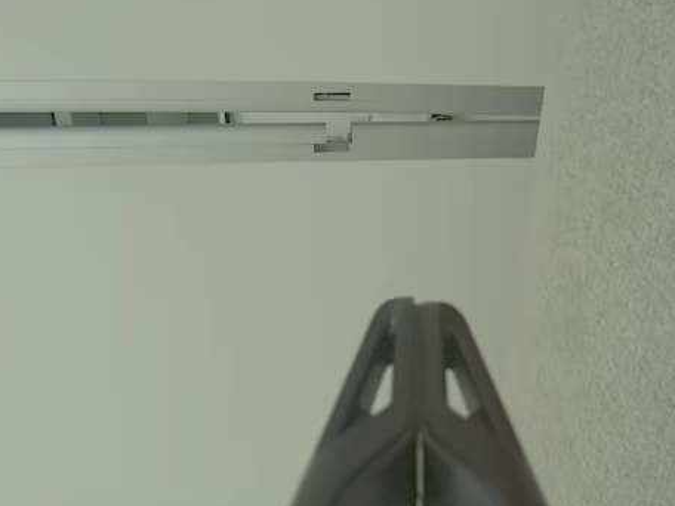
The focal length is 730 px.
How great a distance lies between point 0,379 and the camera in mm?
754

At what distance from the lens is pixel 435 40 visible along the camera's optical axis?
0.64 m

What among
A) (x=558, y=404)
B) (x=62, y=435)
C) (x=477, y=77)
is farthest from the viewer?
(x=62, y=435)

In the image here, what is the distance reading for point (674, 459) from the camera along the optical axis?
0.783 feet

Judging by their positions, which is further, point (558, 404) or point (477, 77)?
point (477, 77)

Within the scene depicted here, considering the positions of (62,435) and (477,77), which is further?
(62,435)

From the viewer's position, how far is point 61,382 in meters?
0.76

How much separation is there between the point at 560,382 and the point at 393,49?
382 mm

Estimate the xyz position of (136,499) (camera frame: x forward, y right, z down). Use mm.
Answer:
(822, -219, 273)

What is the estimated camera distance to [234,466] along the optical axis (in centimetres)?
80.7

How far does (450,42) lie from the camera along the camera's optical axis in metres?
0.64

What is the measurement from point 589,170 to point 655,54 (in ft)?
0.23

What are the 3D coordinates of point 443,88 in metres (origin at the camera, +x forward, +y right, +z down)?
(0.663, 0.099, -0.151)

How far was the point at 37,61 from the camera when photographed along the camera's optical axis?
63.3 centimetres

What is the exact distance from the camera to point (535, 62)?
2.157 ft

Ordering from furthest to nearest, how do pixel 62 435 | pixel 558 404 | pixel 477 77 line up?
1. pixel 62 435
2. pixel 477 77
3. pixel 558 404

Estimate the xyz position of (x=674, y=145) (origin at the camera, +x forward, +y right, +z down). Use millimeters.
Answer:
(236, 113, -36)

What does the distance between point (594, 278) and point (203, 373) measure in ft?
1.70

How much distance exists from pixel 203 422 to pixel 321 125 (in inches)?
13.31

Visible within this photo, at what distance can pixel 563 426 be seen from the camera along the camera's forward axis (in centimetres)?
35.3

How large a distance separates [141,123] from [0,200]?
0.15 meters

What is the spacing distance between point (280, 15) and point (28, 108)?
0.745 feet
